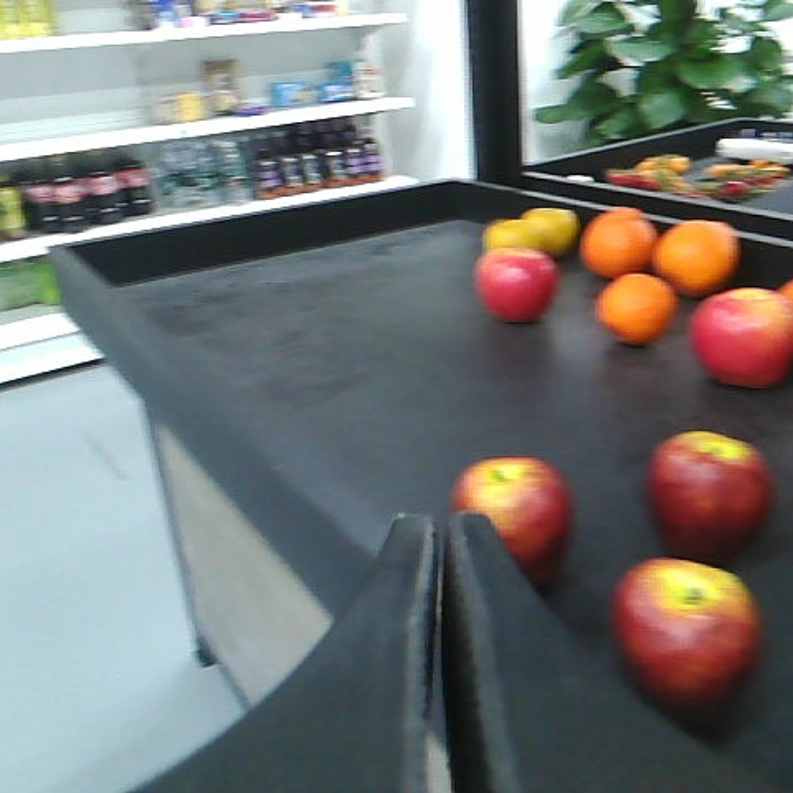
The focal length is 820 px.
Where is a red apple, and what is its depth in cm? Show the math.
Location: (744, 329)
Edge pixels: (743, 288), (743, 385)
Span in the image = 385 - 288 = 97 px
Actual span ~ 9.3 cm
Depth = focal length * actual span / span in the image = 820 * 9.3 / 97 = 78.6 cm
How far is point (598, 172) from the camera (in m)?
1.664
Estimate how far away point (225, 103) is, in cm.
294.4
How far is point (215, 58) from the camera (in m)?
3.014
